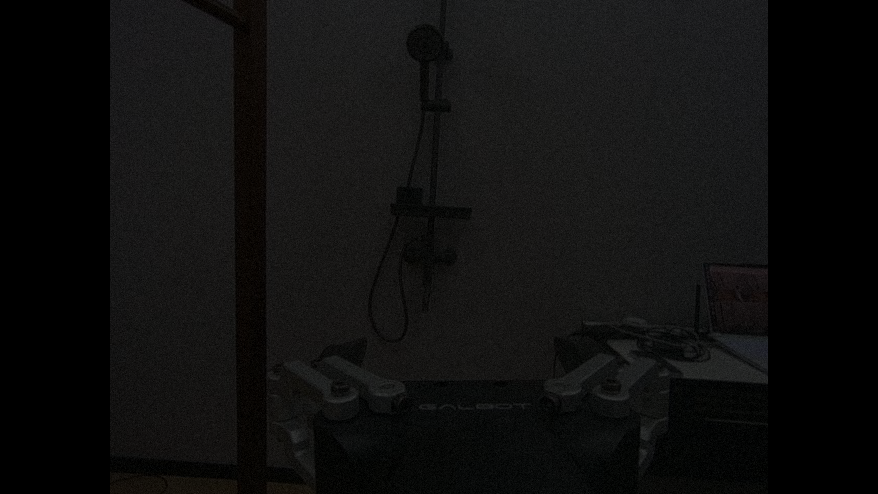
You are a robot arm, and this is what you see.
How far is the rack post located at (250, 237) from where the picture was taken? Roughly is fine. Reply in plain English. The rack post located at (250, 237) sits 0.7 m from the camera.
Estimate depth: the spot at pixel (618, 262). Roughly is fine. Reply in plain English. From where the picture was taken, the spot at pixel (618, 262) is about 1.5 m away.
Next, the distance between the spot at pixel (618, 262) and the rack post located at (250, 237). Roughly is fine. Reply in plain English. The spot at pixel (618, 262) and the rack post located at (250, 237) sit about 1.3 m from each other.
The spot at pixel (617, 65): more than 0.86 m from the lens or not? Yes.
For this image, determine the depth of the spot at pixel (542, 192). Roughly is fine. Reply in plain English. The distance between the lens and the spot at pixel (542, 192) is 1.5 m.
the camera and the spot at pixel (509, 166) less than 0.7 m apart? No.
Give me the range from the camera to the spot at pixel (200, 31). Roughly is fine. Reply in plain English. Measured from the camera, the spot at pixel (200, 31) is 1.4 m away.
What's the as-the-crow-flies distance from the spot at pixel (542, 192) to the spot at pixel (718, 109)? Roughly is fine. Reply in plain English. As the crow flies, the spot at pixel (542, 192) to the spot at pixel (718, 109) is 0.7 m.
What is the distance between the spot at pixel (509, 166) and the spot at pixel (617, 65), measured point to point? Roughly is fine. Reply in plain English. The distance of the spot at pixel (509, 166) from the spot at pixel (617, 65) is about 0.5 m.
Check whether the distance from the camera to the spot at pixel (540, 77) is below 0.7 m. No.
